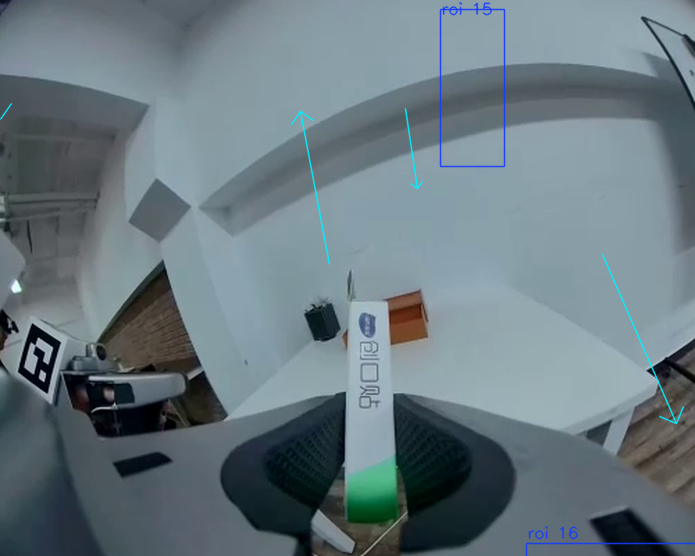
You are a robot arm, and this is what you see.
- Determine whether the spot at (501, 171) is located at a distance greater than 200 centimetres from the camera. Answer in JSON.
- {"result": false}
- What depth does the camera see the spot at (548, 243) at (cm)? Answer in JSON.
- {"result_cm": 66.7}
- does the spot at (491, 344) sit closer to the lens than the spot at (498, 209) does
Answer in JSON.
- {"result": true}
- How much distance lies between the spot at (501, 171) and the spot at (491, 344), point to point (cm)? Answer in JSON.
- {"result_cm": 72.2}
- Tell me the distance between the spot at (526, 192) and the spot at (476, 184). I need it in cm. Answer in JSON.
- {"result_cm": 22.5}
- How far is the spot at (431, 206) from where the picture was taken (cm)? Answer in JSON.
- {"result_cm": 80.8}
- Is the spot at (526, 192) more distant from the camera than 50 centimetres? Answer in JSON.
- {"result": true}
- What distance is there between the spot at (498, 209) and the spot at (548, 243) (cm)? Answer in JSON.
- {"result_cm": 27.8}
